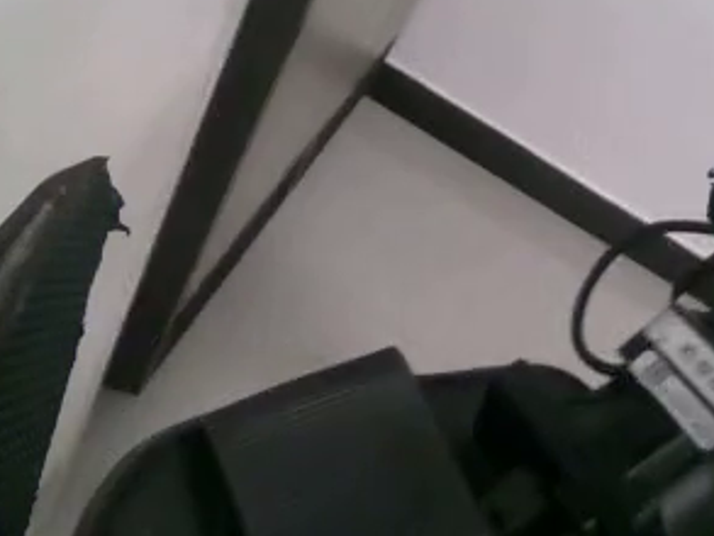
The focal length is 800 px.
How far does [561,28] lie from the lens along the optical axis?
1.20m

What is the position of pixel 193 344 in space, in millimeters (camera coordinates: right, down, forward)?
(-188, 86, 913)

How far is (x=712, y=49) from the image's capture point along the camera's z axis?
1.15m

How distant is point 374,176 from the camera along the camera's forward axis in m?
1.24

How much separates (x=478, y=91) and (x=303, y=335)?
53.0 centimetres

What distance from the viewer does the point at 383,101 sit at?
51.59 inches

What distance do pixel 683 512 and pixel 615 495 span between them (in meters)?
0.02

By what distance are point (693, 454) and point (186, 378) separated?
0.69 m

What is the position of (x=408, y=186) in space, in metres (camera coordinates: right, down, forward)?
(0.078, -0.130, 1.254)

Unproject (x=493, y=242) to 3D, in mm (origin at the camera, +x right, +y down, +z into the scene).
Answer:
(211, -42, 1247)

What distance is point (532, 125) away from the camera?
50.60 inches

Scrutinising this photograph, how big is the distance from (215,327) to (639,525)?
73.4 centimetres

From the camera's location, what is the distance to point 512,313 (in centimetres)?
117.1

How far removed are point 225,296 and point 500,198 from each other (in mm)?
526

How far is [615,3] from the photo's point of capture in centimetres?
115.5

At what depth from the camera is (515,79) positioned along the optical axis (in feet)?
4.14

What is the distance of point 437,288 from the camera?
1.15 meters
